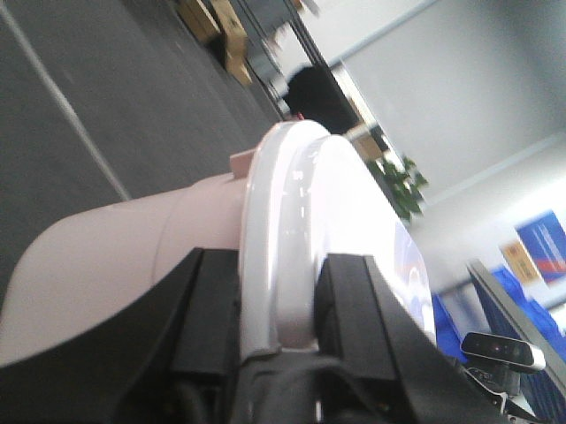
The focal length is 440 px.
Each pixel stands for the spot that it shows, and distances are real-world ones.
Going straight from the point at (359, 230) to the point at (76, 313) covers 12.5 centimeters.
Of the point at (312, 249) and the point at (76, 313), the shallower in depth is the point at (312, 249).
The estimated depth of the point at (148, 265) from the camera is 18.0 centimeters.
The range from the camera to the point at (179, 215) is 18.0 centimeters.
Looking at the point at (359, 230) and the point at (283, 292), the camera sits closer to the point at (283, 292).
